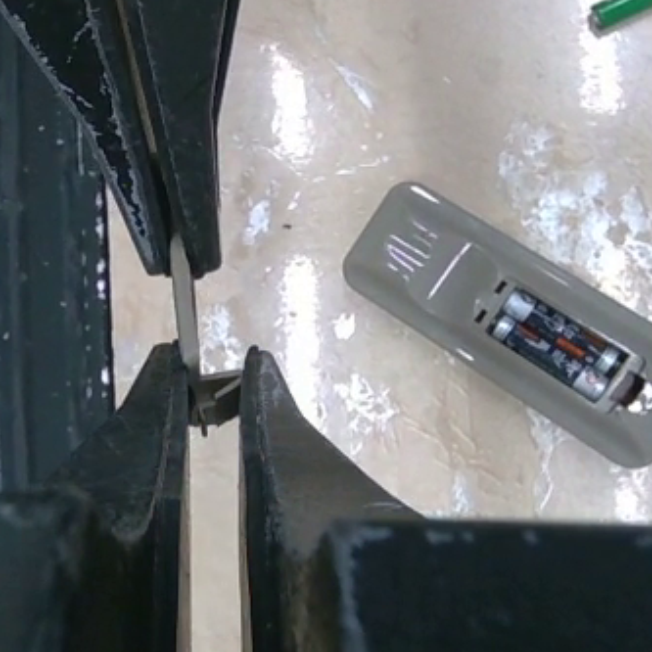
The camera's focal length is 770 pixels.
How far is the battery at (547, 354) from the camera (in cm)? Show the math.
True size ≈ 4.4 cm
Edge pixels: (494, 319), (604, 391)
Size in the image = sqrt((604 - 494)^2 + (391 - 319)^2) = 131 px
Distance from the camera = focal length * true size / size in the image = 770 * 4.4 / 131 = 25.9 cm
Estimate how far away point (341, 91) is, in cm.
32.5
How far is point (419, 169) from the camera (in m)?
0.314
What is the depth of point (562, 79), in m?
0.297
